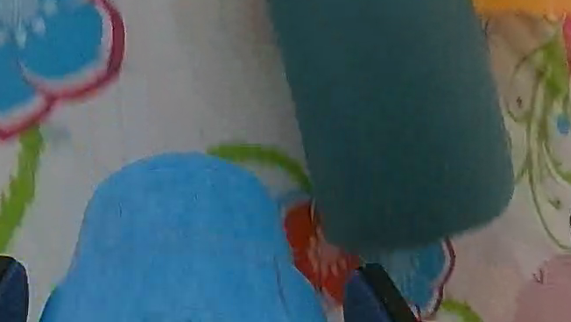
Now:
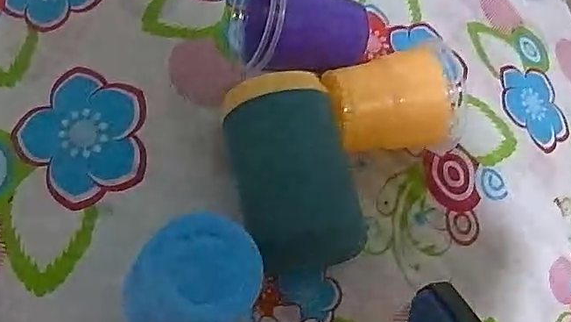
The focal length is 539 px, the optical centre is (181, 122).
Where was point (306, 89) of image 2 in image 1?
out of view
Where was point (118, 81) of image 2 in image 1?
out of view
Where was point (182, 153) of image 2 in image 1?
[186, 21]
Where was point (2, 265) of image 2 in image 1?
out of view
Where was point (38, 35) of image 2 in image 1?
out of view
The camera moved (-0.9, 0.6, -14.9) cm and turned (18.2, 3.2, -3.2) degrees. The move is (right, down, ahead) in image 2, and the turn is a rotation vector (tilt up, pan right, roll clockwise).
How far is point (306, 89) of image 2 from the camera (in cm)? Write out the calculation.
Match in image 1: out of view, so can't triangulate
Estimated depth ≈ 30.8 cm
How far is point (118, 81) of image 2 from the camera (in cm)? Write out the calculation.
Match in image 1: out of view, so can't triangulate
Estimated depth ≈ 36.4 cm
